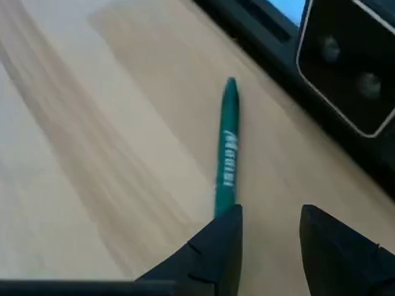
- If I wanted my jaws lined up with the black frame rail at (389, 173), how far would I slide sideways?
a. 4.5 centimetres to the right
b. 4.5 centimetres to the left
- a. 4.5 centimetres to the right
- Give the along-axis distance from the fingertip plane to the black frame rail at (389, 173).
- 1.6 centimetres.
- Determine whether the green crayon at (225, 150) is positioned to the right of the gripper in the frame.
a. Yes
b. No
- b. No
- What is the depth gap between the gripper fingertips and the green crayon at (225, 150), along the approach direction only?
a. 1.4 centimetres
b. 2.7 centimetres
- b. 2.7 centimetres
